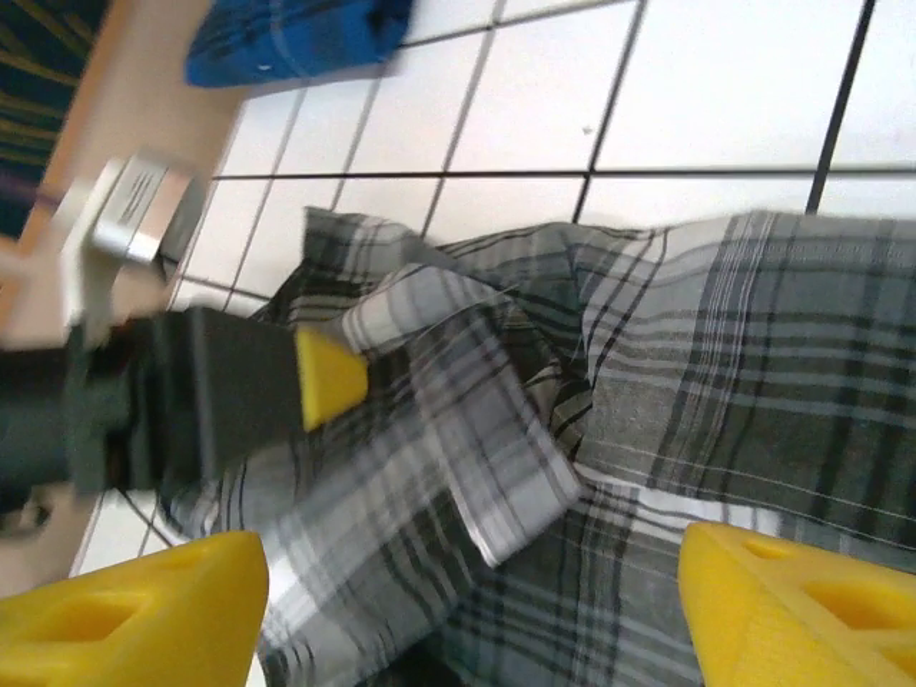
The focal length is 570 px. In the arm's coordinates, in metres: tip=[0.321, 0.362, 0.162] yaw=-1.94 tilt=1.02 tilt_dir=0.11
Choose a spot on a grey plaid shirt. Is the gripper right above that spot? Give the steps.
Grey plaid shirt: at (587, 390)
Spot straight below the gripper: (717, 568)
Offset right in the picture ~ -0.025 m
Offset up in the picture ~ 0.063 m
Picture right, in the arm's axes = (cos(yaw), sin(yaw)) = (cos(-1.94), sin(-1.94)) = (-0.361, -0.933)
Picture up, in the arm's axes = (-sin(yaw), cos(yaw)) = (0.933, -0.361)
Move = offset right * picture right + offset up * picture up = -0.025 * (-0.361, -0.933) + 0.063 * (0.933, -0.361) = (0.068, 0.001) m
Goal = tip + move = (0.321, 0.362) + (0.068, 0.001) = (0.389, 0.363) m
Length of the move = sqrt(0.068**2 + 0.001**2) = 0.068 m
Lined up (within 0.02 m)? 0.068 >= 0.02, so no
